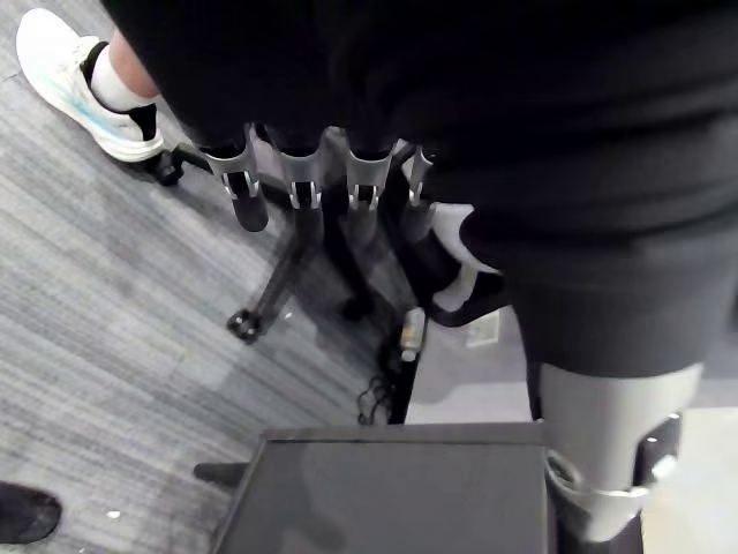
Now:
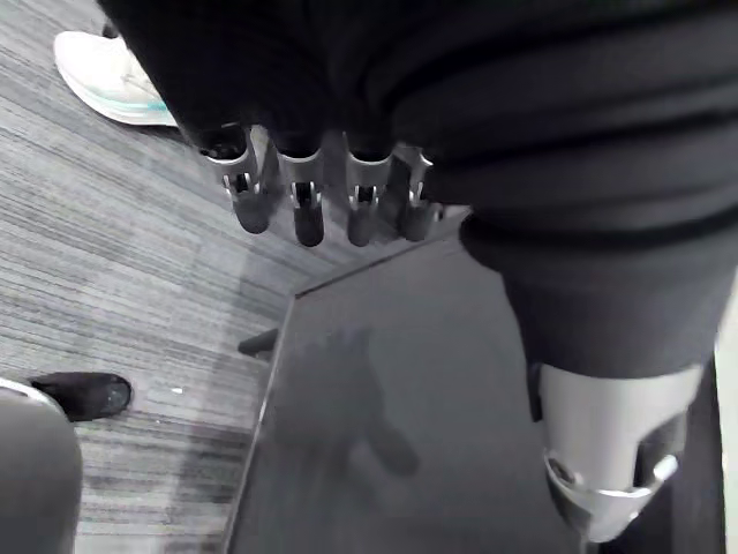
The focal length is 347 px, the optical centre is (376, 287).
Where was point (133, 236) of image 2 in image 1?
[120, 340]
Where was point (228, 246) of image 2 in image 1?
[212, 356]
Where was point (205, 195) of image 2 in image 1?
[203, 304]
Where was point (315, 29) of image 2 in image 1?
on the gripper
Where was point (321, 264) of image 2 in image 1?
[300, 382]
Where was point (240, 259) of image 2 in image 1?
[221, 374]
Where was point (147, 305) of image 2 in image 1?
[110, 412]
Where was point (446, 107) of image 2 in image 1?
on the gripper
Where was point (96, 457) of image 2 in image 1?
out of view
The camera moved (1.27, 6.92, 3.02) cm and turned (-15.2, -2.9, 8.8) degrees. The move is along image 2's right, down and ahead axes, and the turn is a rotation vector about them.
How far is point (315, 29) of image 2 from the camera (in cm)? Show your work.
Same point in image 1: it moves with the camera, so can't triangulate
Depth by eye ≈ 4.6 cm
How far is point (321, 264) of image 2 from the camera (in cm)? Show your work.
Same point in image 1: (300, 382)
Lens distortion: small
Corrected for the turn = (300, 382) rotated by (15.2, 2.9, -8.8) degrees = (329, 296)
Disparity in y = 296 - 264 = 32 px
Pixels from centre = 296 - 287 = 9 px
Depth = (focal length · move down - pixels from centre · move ahead) / disparity = (347 · 6.92 - 9 · 3.02) / 32 = (2401.24 - 27.18) / 32 = 2374.06 / 32 = 74.2 cm
